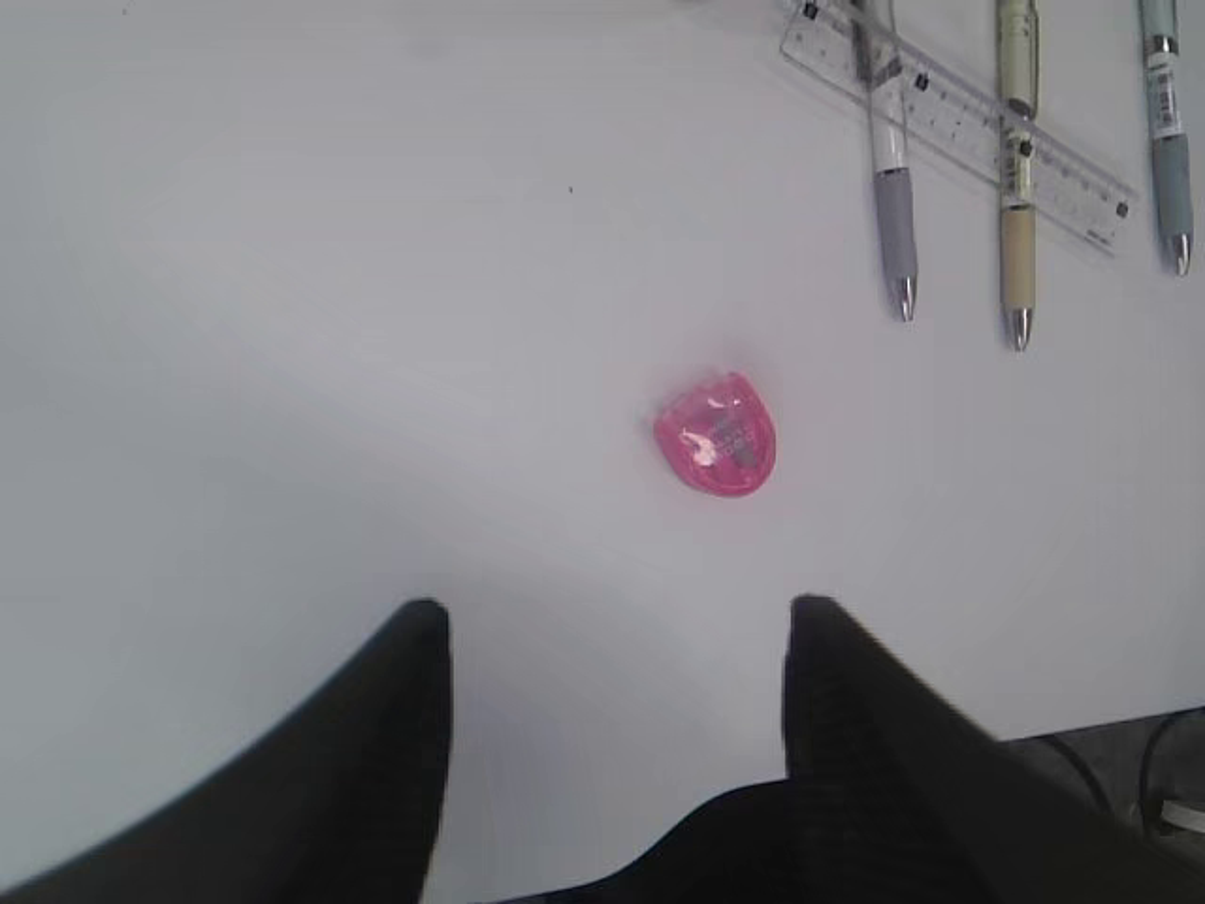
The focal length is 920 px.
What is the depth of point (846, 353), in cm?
34.8
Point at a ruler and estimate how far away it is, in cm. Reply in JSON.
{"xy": [961, 115], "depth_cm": 35.4}
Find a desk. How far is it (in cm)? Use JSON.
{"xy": [283, 281], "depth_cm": 29.3}
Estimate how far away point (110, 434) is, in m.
0.281
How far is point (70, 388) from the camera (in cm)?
27.7
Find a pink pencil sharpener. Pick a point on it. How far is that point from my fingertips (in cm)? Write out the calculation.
Where the fingertips would meet: at (622, 665), depth: about 12.0 cm
Pink pencil sharpener: at (716, 435), depth: about 31.9 cm
Forward = object depth - fingertip depth = 31.9 - 12.0 = 19.9 cm
Right of the fingertips: about 3.6 cm
Down from the fingertips: about -2.7 cm
Total distance = sqrt(forward^2 + right^2 + down^2) = sqrt(19.9^2 + 3.6^2 + (-2.7)^2) = 20.4 cm
